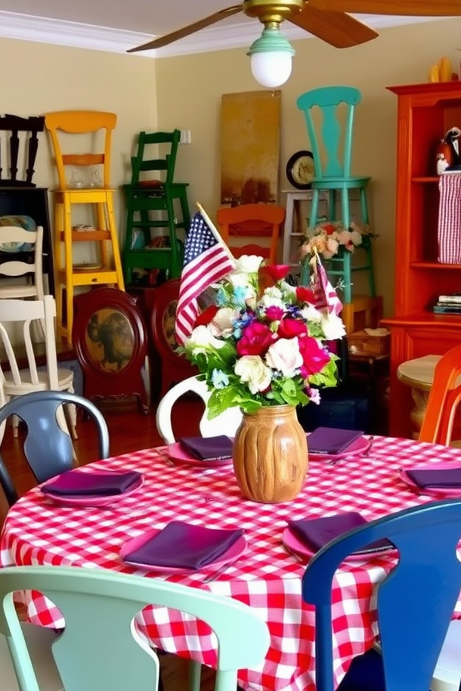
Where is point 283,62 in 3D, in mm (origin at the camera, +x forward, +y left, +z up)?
(2226, -122, 642)

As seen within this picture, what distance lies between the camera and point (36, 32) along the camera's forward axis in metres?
6.12

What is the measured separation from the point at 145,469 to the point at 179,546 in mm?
658

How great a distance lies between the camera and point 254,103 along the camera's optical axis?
249 inches

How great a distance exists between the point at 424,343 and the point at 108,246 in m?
2.69

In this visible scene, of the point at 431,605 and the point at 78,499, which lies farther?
the point at 78,499

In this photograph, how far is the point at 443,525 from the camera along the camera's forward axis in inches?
61.1

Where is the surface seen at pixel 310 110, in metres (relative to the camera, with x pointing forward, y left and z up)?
(5.79, -0.48, 1.39)

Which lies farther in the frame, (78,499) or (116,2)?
(116,2)

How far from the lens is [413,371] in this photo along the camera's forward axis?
13.6 ft

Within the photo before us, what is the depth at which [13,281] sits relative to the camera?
19.7 ft

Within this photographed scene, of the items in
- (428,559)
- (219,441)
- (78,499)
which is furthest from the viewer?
(219,441)

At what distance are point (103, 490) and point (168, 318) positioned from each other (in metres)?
4.00

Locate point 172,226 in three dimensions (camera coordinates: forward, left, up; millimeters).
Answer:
(6487, 384, 790)

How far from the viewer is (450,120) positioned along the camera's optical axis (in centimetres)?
514

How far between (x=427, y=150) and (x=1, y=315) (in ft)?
7.54

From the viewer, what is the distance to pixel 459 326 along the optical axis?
4.62 meters

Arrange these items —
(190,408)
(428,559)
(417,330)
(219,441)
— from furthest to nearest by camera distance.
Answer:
(190,408) → (417,330) → (219,441) → (428,559)

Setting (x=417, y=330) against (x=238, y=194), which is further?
(x=238, y=194)

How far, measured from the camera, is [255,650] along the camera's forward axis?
4.40 ft

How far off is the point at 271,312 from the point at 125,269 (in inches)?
191

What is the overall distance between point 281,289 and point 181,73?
501 cm

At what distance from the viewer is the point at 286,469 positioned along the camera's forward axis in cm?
212
